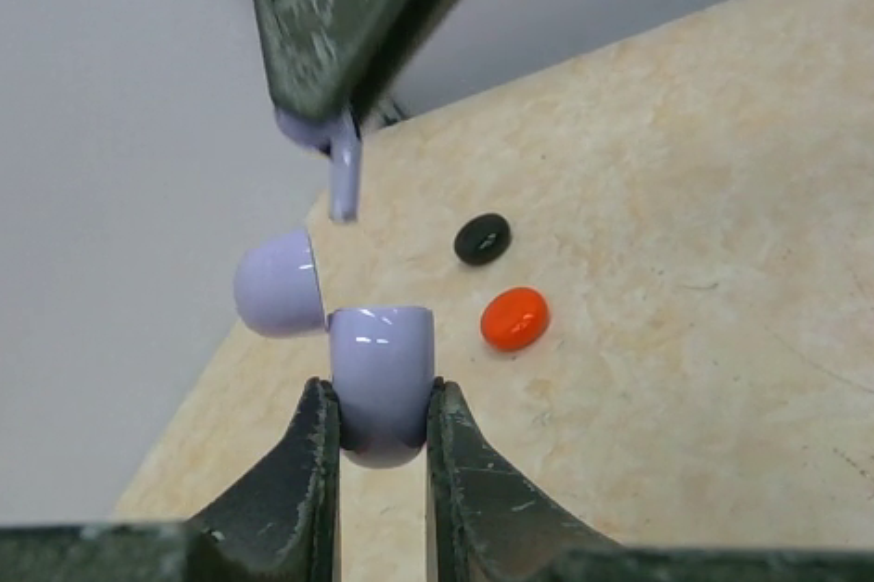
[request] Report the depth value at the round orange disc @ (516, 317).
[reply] Approximately 48.9 centimeters
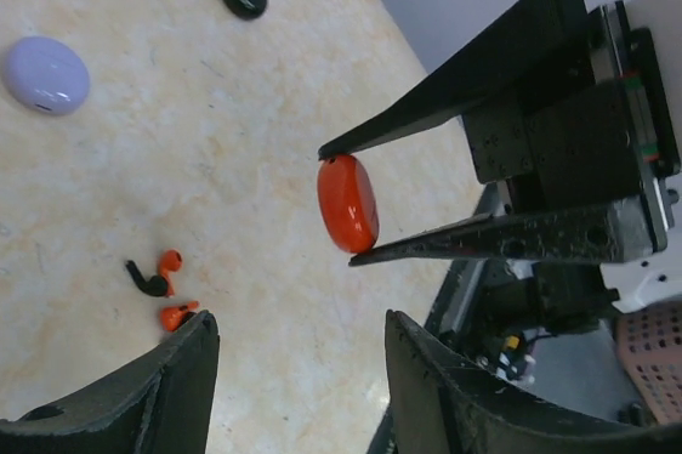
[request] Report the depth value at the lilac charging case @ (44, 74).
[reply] Approximately 29.2 centimeters
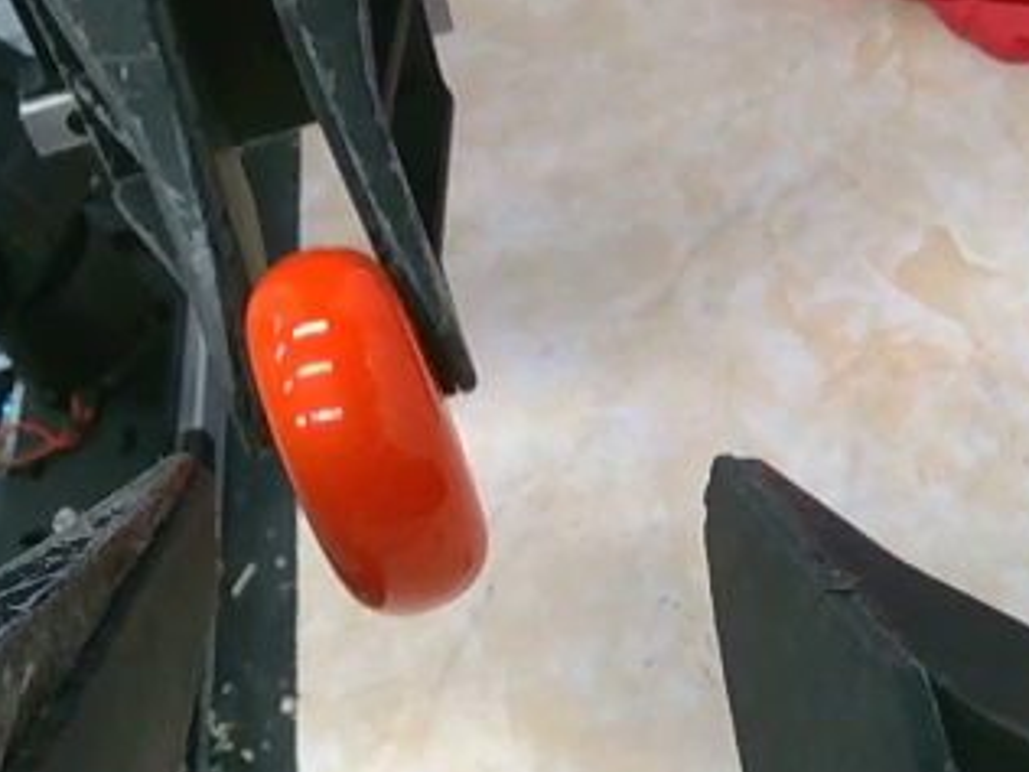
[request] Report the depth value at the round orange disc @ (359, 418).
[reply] Approximately 14.9 centimeters
